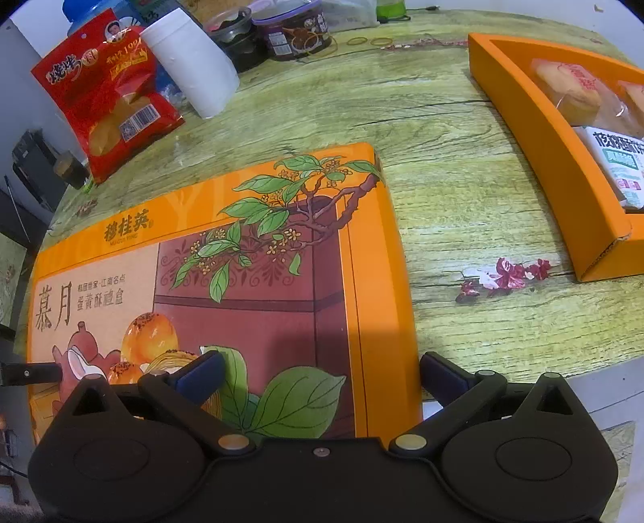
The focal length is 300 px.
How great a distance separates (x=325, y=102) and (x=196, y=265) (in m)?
0.217

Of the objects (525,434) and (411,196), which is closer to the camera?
(525,434)

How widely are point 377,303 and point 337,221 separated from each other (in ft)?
0.144

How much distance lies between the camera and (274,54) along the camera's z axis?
1.111 ft

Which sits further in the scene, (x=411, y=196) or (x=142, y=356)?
(x=411, y=196)

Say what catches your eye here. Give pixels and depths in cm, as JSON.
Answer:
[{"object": "white cup", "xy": [193, 68], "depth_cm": 26.6}, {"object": "lid", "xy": [241, 281], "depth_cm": 14.7}, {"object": "red snack bag", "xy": [108, 88], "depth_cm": 28.8}, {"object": "orange tray", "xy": [535, 133], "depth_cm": 15.0}]

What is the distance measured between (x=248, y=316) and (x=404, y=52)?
14.14 inches

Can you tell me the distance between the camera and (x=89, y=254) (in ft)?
0.629

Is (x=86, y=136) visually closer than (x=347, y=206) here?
No

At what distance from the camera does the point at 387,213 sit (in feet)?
0.478

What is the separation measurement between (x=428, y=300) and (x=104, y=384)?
0.520 feet

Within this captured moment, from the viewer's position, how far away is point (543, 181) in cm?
15.9

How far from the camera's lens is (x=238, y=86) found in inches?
13.45

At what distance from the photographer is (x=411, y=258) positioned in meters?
0.177

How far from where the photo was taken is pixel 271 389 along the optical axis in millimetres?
128

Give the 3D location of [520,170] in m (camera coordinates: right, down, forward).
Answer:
(0.146, -0.083, 0.178)

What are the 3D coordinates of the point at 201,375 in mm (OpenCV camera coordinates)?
(-48, 36, 108)

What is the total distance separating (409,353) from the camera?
0.407 feet
